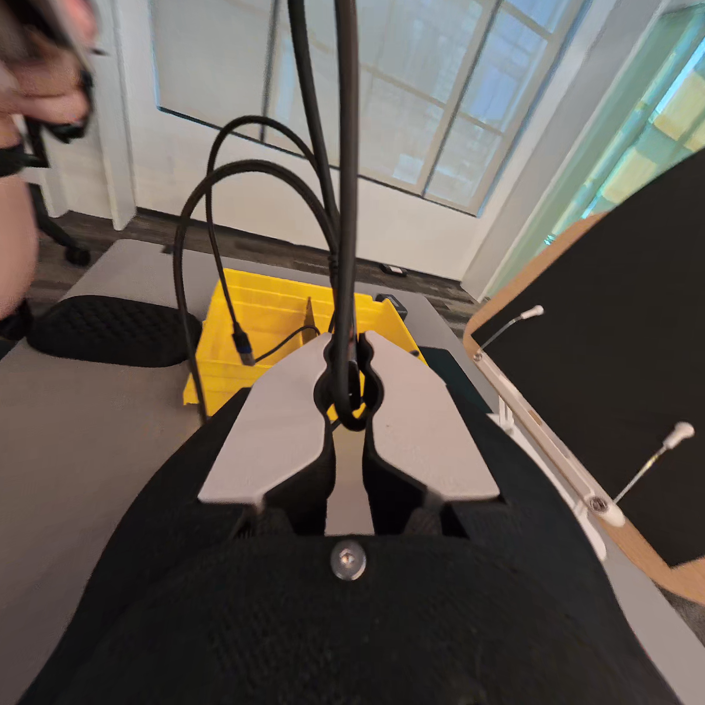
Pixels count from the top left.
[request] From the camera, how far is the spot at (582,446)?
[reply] About 0.283 m.
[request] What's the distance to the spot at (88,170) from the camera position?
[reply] About 2.029 m.
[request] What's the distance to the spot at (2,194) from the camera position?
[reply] About 0.245 m.
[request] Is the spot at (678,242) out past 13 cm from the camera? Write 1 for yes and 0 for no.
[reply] 1
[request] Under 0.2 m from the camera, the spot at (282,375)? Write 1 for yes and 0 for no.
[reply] 1
